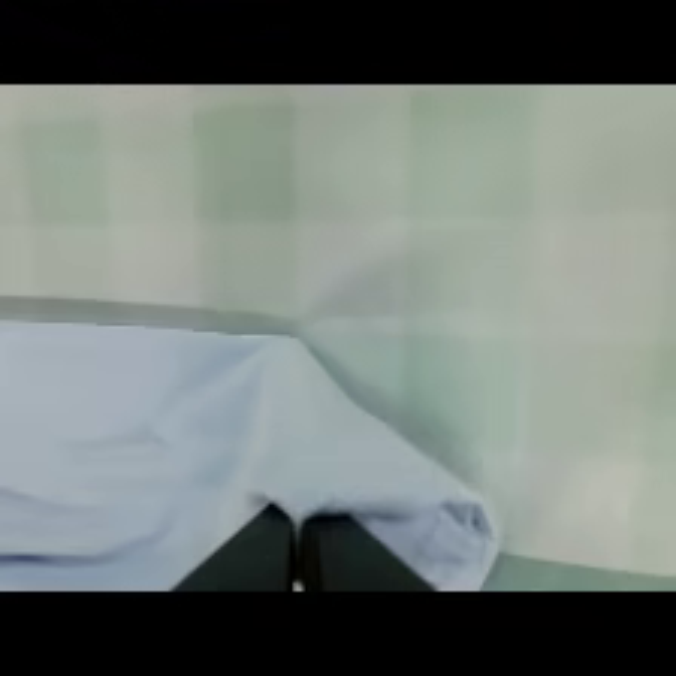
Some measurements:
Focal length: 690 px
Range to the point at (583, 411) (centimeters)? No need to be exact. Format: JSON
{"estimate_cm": 24}

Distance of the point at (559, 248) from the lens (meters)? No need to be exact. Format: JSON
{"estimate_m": 0.23}

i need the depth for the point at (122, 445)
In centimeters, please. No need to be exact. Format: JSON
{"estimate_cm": 29}

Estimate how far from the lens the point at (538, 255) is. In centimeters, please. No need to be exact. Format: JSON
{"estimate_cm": 23}

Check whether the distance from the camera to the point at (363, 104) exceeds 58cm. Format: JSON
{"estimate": false}

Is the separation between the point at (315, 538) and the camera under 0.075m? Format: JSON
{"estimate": false}

